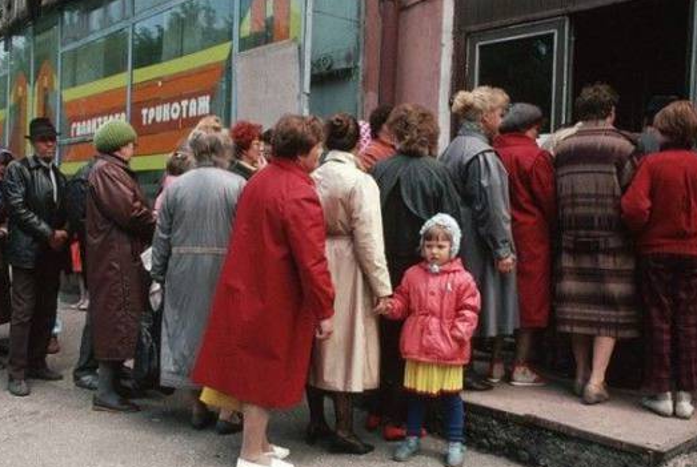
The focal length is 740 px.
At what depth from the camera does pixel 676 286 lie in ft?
13.6

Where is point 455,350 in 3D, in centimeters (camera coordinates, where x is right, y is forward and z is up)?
(55, 382, -61)

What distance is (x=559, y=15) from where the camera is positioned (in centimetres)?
682

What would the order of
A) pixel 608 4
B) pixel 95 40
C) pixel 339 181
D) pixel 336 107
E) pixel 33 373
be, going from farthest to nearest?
pixel 95 40 → pixel 336 107 → pixel 608 4 → pixel 33 373 → pixel 339 181

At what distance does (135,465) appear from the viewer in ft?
12.4

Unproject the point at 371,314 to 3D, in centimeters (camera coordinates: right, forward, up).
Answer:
(12, 401, -44)

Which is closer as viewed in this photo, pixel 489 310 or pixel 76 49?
pixel 489 310

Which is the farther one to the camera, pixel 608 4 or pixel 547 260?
pixel 608 4

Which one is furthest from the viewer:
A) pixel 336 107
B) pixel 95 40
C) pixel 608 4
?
pixel 95 40

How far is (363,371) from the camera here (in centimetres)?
393

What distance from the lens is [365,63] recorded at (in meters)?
8.17

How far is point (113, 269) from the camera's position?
4543mm

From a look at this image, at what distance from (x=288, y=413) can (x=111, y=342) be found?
123cm

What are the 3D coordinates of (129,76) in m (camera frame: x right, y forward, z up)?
(-2.92, 9.76, 2.10)

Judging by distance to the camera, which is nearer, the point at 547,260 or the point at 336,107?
the point at 547,260

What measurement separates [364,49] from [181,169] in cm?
375

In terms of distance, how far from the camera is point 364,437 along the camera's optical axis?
14.4 ft

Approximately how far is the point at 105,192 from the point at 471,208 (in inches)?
87.9

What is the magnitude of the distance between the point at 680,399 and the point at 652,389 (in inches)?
5.9

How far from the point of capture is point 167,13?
926cm

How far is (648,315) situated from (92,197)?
11.1ft

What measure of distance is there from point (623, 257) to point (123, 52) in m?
7.75

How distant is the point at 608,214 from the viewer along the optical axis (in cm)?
426
